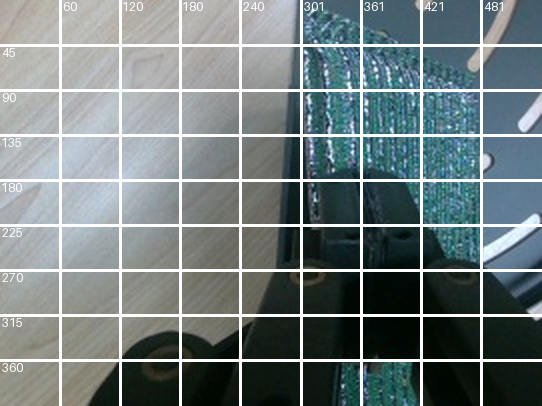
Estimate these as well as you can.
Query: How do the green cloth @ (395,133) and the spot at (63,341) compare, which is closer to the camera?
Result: The green cloth @ (395,133).
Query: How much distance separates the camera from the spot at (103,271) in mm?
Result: Approx. 216 mm.
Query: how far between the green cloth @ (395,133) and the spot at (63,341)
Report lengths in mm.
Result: Approx. 180 mm.
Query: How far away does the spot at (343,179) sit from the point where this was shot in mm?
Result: Approx. 112 mm.
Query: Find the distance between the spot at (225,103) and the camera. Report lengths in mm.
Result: Approx. 215 mm.
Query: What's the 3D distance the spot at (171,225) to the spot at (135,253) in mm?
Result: Approx. 21 mm.
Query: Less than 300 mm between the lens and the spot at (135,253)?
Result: Yes.
